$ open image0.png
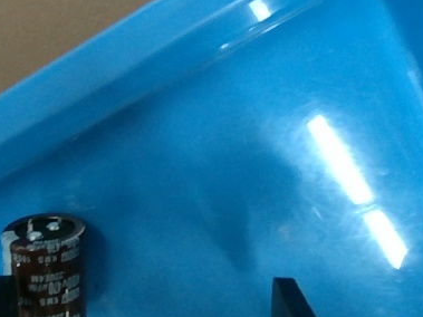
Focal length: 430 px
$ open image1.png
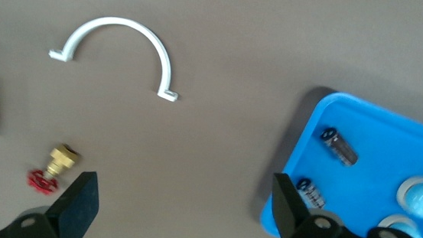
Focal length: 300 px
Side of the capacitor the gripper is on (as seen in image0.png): right
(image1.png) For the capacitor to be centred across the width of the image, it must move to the left.
